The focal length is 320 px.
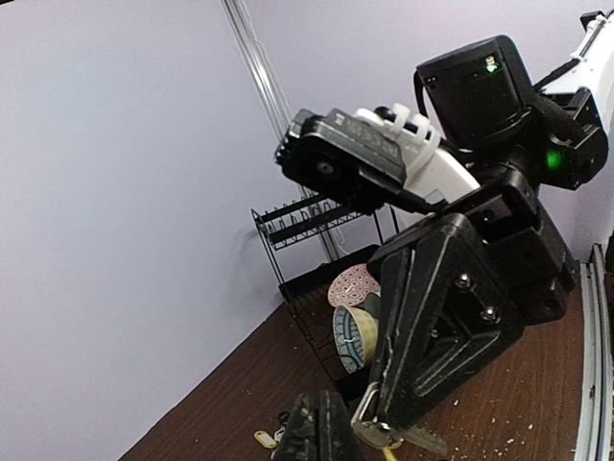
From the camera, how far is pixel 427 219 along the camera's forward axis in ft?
0.52

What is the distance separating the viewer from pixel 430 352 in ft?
0.48

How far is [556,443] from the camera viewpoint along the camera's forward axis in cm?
26.4

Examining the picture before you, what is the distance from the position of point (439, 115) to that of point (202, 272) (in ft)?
2.05

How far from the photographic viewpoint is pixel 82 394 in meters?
0.46

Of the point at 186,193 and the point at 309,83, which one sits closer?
the point at 186,193

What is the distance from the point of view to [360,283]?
681 millimetres

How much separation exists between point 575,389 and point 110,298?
78.7cm

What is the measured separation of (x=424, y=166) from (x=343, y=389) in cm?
37.5

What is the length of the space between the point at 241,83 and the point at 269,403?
2.547 ft

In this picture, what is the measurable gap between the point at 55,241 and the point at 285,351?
0.51 meters

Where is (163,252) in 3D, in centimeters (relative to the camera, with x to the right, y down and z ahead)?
(-31.9, 2.5, 62.3)

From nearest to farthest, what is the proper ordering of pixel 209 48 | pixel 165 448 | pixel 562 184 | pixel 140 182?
pixel 562 184, pixel 165 448, pixel 140 182, pixel 209 48

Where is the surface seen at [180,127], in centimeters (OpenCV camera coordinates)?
(-30.9, -25.6, 66.2)

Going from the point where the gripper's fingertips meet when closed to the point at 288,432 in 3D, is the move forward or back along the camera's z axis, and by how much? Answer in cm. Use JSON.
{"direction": "back", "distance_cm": 2.4}

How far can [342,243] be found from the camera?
984 millimetres

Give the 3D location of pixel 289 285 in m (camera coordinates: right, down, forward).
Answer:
(-0.068, 0.113, 0.793)

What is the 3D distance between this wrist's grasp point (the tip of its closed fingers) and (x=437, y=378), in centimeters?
5.3

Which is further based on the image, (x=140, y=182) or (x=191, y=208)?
(x=191, y=208)

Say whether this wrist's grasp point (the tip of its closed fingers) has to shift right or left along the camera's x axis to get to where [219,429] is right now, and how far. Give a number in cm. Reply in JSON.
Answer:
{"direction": "left", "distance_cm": 17.8}

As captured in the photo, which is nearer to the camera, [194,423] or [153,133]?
[194,423]

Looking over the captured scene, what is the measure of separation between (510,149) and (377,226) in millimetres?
679

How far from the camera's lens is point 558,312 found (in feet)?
0.37

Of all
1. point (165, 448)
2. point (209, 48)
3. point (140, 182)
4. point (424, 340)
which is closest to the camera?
point (424, 340)

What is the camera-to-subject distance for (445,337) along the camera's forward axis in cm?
14.9

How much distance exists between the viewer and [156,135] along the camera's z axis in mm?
618

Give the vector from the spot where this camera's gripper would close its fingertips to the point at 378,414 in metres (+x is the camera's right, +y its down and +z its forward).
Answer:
(0.022, 0.012, 0.012)
